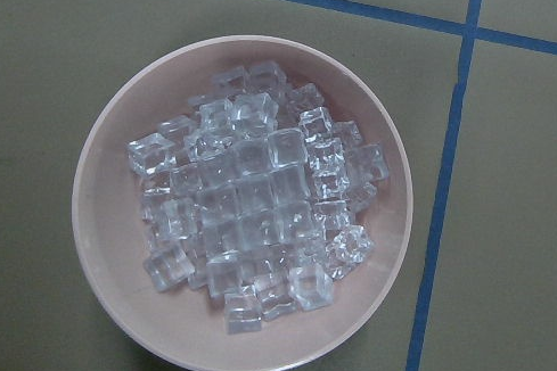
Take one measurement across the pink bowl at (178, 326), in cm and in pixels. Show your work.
True size ≈ 20.0 cm
Opposite edges: (72, 206), (411, 206)
Size in the image = 411 − 72 = 339 px
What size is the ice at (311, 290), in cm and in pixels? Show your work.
True size ≈ 2.9 cm
Opposite edges: (306, 266), (316, 308)
Size in the image = √((316 − 306)² + (308 − 266)²) = 43 px
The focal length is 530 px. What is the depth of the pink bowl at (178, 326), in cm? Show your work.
Distance = focal length × true size / size in the image = 530 × 20.0 / 339 = 31.3 cm
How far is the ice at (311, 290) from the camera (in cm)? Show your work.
Distance = focal length × true size / size in the image = 530 × 2.9 / 43 = 35.7 cm
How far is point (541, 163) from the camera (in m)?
0.423
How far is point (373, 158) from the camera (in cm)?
35.4
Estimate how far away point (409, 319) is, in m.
0.406
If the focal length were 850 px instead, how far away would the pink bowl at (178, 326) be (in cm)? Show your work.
Distance = focal length × true size / size in the image = 850 × 20.0 / 339 = 50.1 cm
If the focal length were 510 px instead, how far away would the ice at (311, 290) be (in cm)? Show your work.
Distance = focal length × true size / size in the image = 510 × 2.9 / 43 = 34.4 cm
